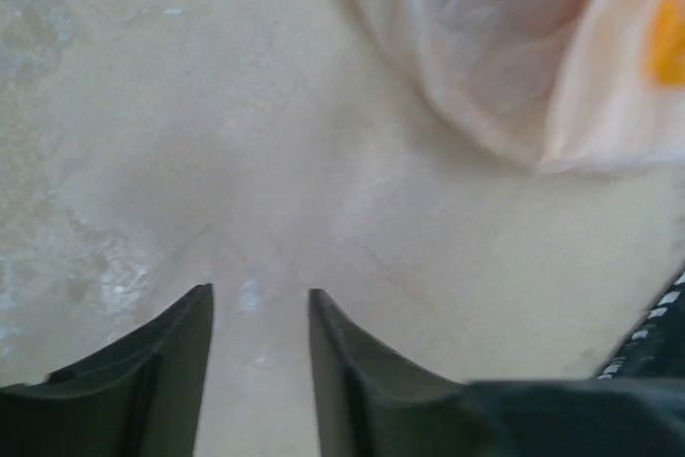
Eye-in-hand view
Counting only the direction the gripper points, the bag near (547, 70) is ahead of the jaw tips by 16.7 centimetres.
Seen from the wrist camera, the bag is offset from the fingertips by 17.7 centimetres right.
